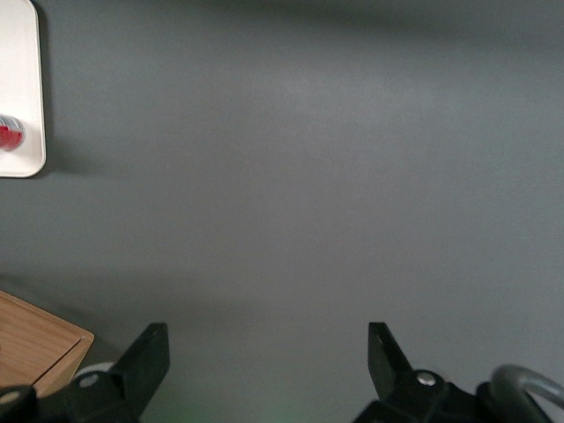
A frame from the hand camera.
What depth does the camera see point column 78, row 202 at?
Roughly 53.2 centimeters.

Checking: how far is point column 343, row 250 from my camera right now?
Roughly 58.7 centimeters.

What is the true 3D distance from point column 343, row 250 to point column 44, row 253?
Roughly 48.7 centimeters.

Is point column 44, row 253 less than 38 centimeters away from where the picture was taken? Answer yes or no.
No.

